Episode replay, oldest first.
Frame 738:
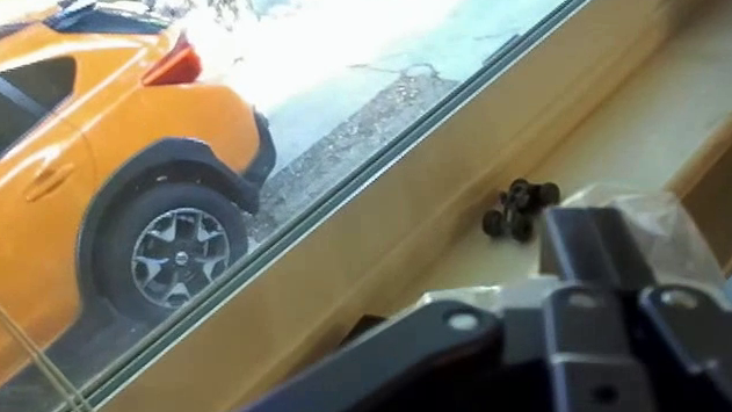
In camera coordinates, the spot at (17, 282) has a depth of 347 mm.
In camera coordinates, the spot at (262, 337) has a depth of 393 mm.
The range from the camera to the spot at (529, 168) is 468 mm.
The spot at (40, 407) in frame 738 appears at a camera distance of 358 mm.
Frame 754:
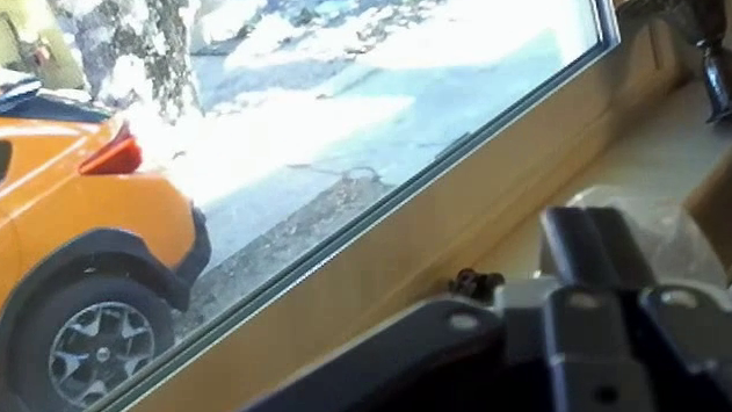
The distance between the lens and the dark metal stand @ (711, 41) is 515 mm.
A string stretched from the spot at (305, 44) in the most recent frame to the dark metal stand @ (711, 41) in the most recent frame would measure 258 mm.
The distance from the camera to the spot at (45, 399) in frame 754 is 367 mm.
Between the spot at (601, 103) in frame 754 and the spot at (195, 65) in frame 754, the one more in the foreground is the spot at (195, 65) in frame 754.
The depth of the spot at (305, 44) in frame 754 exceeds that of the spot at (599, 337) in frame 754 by 332 mm.
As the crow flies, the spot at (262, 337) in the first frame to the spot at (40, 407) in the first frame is 94 mm.
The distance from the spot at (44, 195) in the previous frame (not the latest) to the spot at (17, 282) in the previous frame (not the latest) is 36 mm.
